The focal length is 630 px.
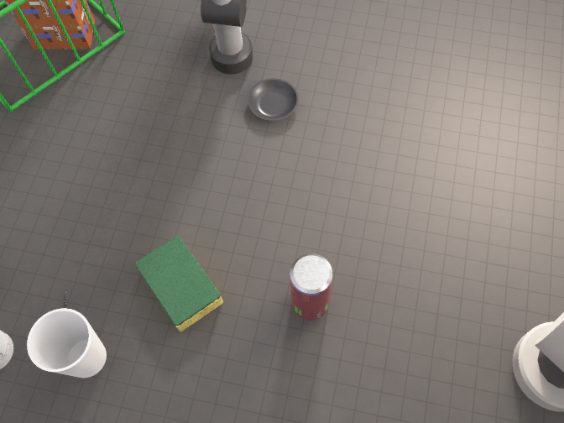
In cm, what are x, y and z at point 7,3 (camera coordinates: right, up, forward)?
(-43.5, 32.9, 101.1)

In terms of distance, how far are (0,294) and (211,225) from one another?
319 millimetres

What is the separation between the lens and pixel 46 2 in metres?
1.01

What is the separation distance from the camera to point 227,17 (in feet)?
3.15

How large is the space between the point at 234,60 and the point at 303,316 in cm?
44.3

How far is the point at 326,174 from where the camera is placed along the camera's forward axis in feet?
3.26

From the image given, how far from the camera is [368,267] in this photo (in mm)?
927

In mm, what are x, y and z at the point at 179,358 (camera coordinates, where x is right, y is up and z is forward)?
(-142, -204, 880)

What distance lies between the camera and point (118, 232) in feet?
3.16

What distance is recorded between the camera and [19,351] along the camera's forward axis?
2.923 feet

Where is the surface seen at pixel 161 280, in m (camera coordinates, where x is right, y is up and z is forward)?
(-0.169, -0.097, 0.890)

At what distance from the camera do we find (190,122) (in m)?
1.04

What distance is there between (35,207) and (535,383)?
0.77 metres

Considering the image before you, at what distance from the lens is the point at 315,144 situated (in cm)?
101.7

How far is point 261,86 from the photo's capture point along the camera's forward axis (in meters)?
1.05

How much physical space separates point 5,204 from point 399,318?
62.3 cm

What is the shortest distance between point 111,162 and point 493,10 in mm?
716
